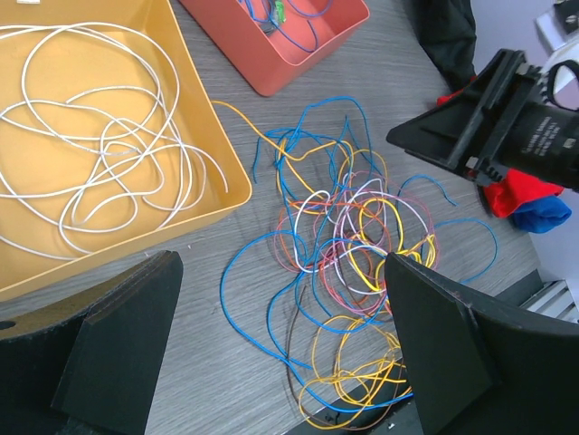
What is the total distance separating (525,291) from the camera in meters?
0.588

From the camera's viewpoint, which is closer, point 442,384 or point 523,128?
point 442,384

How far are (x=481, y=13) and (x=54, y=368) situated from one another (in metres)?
0.844

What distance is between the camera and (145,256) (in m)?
0.276

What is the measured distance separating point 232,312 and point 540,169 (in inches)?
10.83

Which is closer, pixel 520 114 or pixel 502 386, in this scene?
pixel 502 386

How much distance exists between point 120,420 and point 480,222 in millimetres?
566

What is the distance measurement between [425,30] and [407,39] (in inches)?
1.49

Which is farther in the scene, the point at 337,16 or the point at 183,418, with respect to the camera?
the point at 337,16

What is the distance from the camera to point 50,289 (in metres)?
0.237

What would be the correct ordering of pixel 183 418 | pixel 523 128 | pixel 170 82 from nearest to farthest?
pixel 183 418
pixel 523 128
pixel 170 82

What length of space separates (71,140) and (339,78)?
0.324 m

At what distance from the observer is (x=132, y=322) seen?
0.103 metres

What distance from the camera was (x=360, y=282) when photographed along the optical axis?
38.0 cm

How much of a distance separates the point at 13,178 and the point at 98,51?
0.425 feet

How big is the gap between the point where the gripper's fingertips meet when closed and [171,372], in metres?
0.170

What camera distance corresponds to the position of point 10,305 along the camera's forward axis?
0.224 m

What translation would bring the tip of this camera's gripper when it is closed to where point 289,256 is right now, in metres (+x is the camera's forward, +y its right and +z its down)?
(0.194, 0.003, 0.018)

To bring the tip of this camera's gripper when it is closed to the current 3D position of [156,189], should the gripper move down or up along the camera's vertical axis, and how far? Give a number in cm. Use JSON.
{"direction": "up", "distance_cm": 4.0}

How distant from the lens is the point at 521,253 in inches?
23.17

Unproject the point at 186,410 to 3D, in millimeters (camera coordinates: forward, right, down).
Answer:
(260, -77, 141)

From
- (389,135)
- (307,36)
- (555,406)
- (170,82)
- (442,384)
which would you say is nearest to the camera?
(555,406)

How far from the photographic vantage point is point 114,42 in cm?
30.5

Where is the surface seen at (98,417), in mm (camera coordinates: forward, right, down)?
(85, -46, 48)

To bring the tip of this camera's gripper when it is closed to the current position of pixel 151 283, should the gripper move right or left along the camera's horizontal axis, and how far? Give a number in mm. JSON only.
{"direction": "left", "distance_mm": 42}

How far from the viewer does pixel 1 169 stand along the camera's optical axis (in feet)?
0.782

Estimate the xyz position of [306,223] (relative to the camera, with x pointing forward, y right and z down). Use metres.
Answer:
(0.366, 0.016, 0.004)
